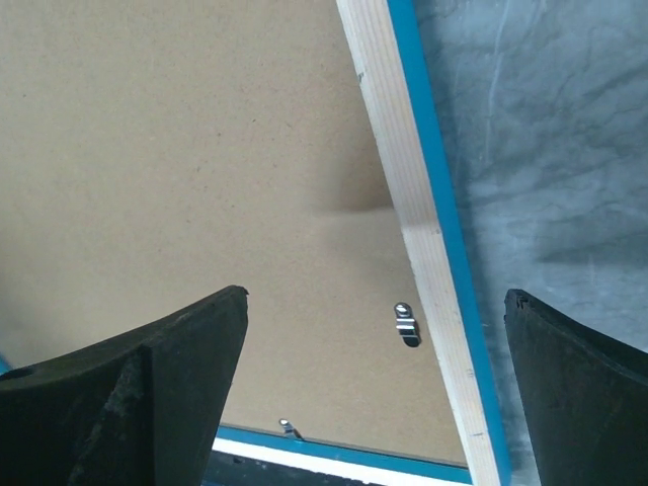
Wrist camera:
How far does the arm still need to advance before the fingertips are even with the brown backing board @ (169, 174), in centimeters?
7.2 cm.

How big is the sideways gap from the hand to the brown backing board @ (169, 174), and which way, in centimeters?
Left 9.7 cm.

